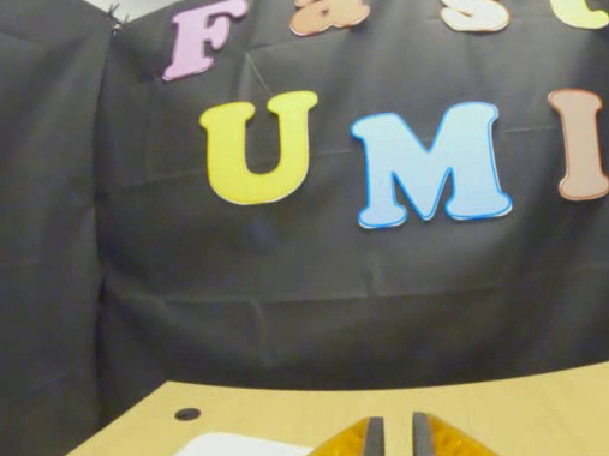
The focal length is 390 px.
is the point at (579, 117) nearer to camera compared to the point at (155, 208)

yes

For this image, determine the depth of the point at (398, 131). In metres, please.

0.780 metres

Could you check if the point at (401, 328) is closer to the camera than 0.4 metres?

no

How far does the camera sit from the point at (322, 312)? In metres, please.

0.815 metres

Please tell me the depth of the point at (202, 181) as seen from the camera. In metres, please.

0.921 metres

